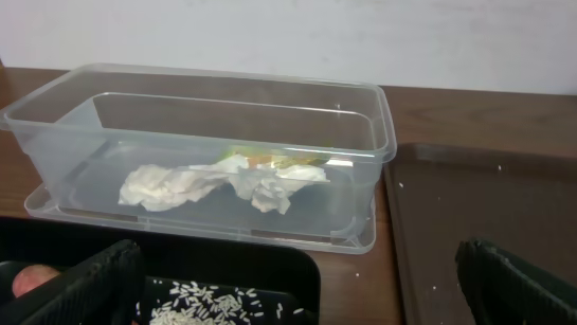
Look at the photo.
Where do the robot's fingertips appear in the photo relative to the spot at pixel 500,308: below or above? above
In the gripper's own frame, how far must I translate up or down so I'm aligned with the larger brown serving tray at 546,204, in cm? down by 15.3
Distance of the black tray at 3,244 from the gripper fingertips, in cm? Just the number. 29.7
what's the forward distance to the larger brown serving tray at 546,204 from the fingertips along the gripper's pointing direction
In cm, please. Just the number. 22.1
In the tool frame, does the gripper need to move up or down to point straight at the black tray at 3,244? down
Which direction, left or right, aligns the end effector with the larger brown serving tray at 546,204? right
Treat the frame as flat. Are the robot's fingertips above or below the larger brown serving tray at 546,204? below
